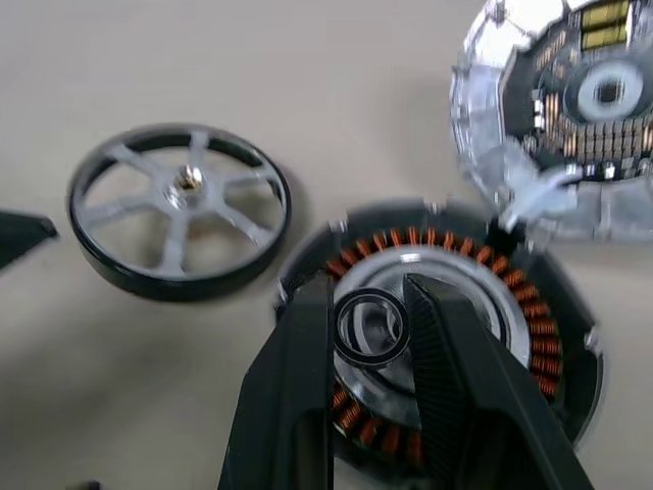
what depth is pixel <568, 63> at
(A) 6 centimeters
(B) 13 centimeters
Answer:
(B) 13 centimeters
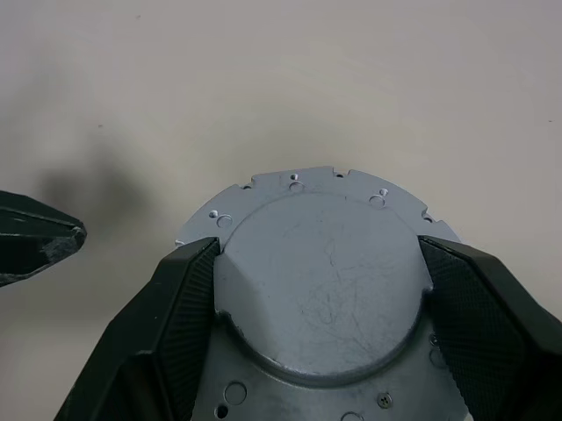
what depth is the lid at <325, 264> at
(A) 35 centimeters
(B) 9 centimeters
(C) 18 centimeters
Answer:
(B) 9 centimeters
